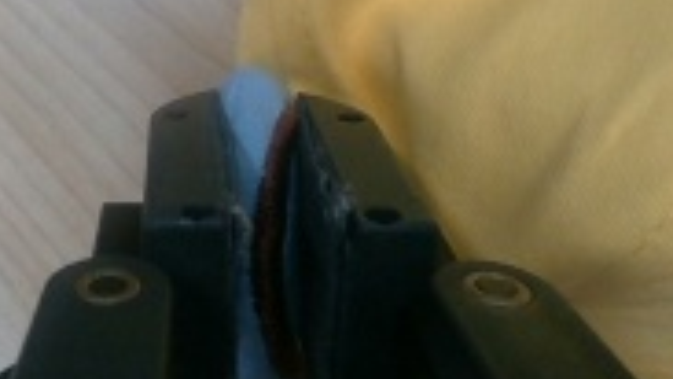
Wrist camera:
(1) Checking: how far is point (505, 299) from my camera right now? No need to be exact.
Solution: Around 8 centimetres
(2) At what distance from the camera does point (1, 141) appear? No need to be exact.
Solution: Around 19 centimetres
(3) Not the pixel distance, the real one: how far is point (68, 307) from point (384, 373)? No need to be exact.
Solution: Around 3 centimetres
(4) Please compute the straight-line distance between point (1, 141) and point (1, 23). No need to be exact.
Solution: Around 3 centimetres
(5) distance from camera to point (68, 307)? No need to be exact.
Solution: Around 7 centimetres
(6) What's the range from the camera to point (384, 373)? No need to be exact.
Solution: Around 8 centimetres
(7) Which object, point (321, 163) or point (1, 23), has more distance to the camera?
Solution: Point (1, 23)
